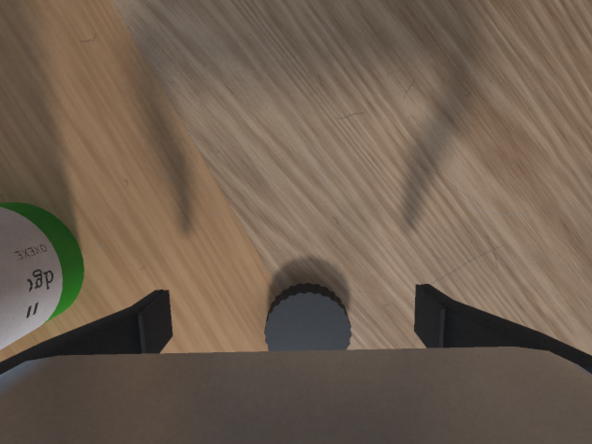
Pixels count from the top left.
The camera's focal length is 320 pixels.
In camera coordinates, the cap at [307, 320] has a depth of 150 millimetres.
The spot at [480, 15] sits 141 millimetres from the camera.
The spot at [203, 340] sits 166 millimetres from the camera.
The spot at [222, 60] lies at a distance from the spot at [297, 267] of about 103 millimetres.
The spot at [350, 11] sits 141 millimetres from the camera.
